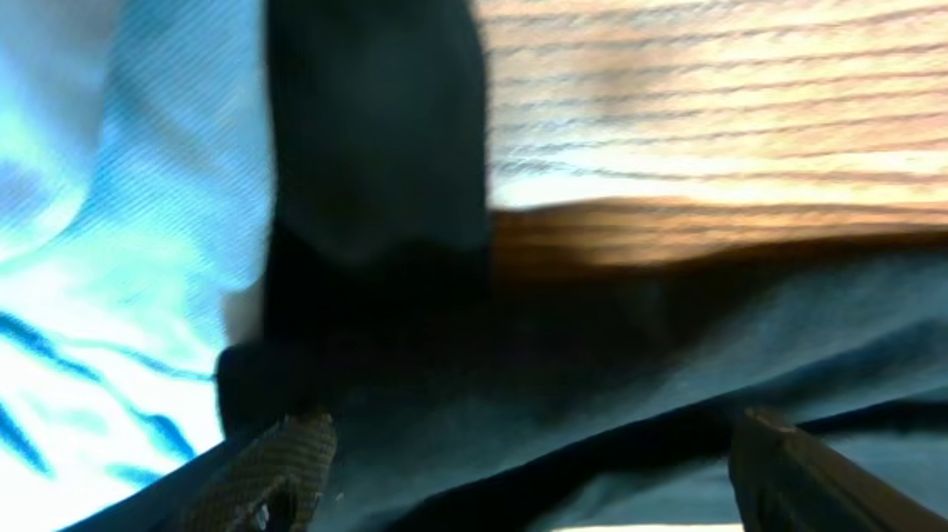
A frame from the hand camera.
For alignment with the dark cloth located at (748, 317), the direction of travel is right.
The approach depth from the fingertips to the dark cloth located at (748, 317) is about 4.5 centimeters.
